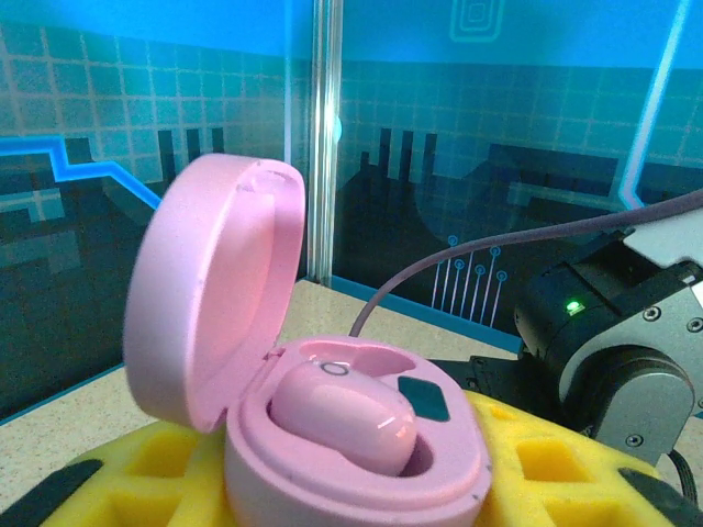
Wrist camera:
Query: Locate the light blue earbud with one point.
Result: Not found.
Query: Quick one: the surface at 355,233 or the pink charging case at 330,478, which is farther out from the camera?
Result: The surface at 355,233.
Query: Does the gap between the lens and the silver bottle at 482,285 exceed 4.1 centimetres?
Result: Silver bottle not visible.
